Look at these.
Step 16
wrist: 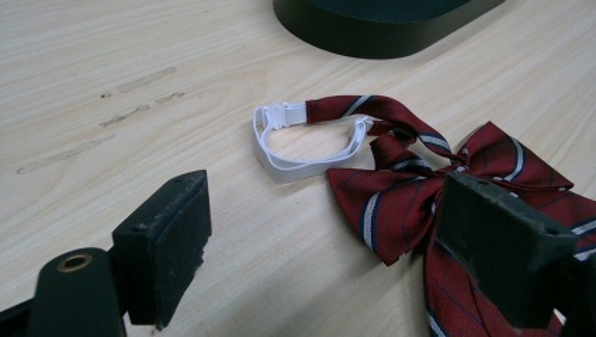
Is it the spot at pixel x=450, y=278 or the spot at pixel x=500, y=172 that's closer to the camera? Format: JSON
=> {"value": "spot at pixel x=450, y=278"}
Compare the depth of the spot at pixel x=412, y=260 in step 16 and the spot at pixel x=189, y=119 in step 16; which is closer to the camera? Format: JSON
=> {"value": "spot at pixel x=412, y=260 in step 16"}
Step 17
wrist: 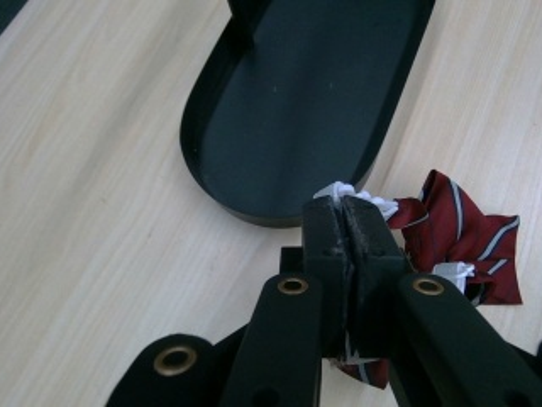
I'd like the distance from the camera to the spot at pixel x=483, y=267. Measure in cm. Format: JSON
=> {"value_cm": 23.6}
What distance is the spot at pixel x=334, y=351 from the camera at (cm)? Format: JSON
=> {"value_cm": 8.3}
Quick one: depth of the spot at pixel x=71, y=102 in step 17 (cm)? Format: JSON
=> {"value_cm": 34.9}
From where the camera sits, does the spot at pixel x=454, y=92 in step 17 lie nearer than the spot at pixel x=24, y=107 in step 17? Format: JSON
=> {"value": true}
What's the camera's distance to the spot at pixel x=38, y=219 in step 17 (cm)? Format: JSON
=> {"value_cm": 31.7}
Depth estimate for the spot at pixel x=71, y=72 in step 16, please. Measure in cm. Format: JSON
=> {"value_cm": 19.8}
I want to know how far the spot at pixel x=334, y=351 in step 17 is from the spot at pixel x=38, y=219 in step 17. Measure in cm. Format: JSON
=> {"value_cm": 31.2}
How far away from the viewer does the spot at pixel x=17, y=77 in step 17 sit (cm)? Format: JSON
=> {"value_cm": 37.0}
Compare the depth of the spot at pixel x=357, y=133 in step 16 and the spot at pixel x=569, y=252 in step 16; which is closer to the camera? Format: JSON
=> {"value": "spot at pixel x=569, y=252 in step 16"}
